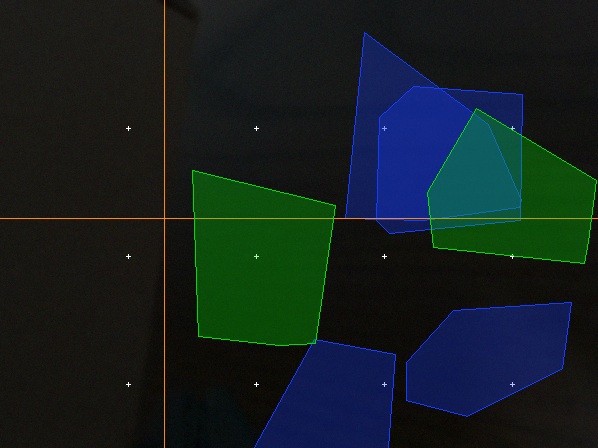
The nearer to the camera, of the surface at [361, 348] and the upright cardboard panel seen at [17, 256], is the upright cardboard panel seen at [17, 256].
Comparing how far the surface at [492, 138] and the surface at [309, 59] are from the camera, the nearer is the surface at [492, 138].
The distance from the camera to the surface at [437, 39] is 7.5 inches.
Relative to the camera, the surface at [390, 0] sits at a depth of 8.1 inches.
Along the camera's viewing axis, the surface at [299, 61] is 8.9 inches out.
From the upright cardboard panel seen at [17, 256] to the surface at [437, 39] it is 6.0 inches.
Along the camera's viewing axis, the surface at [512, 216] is 6.3 inches out.
